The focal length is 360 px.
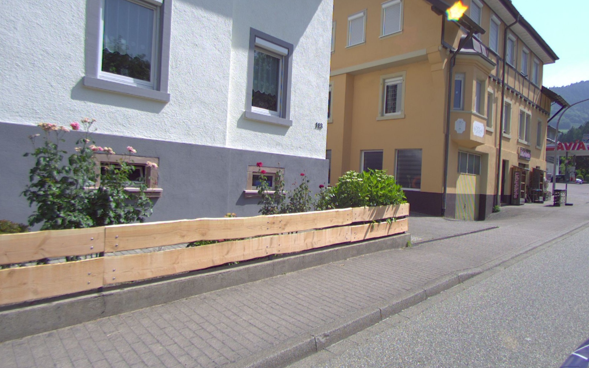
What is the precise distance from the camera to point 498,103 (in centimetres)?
1634

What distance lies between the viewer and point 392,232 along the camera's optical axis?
22.1 feet

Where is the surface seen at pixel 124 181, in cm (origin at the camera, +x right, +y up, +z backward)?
(-228, 4, -481)

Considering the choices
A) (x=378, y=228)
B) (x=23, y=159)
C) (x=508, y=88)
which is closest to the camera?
(x=23, y=159)

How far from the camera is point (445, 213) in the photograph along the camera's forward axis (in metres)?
12.8

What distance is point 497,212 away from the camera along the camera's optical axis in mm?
16094

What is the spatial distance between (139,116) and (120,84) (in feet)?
1.76

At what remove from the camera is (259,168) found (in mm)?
7415

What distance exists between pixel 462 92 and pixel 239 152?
984 centimetres

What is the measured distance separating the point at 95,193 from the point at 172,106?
2414mm

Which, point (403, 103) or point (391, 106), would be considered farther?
point (391, 106)

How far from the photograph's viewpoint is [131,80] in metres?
5.71

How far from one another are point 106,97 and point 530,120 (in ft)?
72.5

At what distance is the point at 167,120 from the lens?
6008 mm

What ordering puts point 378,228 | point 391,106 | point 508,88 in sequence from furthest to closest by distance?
point 508,88 > point 391,106 > point 378,228

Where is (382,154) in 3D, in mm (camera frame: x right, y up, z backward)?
(3688, 1173, -14825)

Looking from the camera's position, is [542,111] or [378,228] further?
[542,111]

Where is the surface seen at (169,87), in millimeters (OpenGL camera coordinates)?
(-2092, 1549, -5928)

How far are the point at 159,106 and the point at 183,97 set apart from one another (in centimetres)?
47

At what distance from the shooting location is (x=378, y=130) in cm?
1477

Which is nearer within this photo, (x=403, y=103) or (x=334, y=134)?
(x=403, y=103)

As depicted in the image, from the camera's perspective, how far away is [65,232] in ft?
10.3

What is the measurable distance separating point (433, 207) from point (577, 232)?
416 cm
